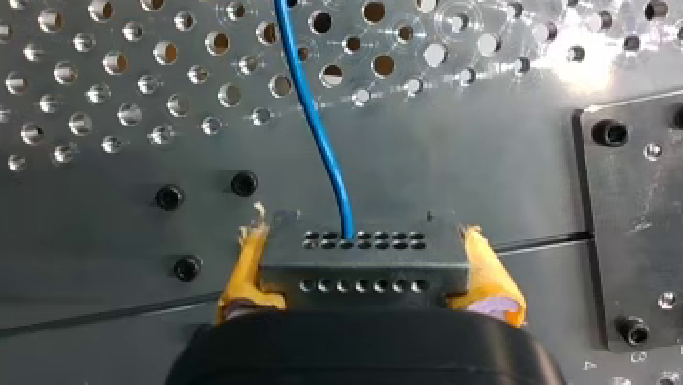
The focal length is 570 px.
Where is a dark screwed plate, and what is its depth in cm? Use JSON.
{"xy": [660, 213], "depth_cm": 22.1}
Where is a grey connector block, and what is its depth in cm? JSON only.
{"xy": [362, 272], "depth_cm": 10.7}
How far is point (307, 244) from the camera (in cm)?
11.4
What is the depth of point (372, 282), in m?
0.108
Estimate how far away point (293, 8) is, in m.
0.215
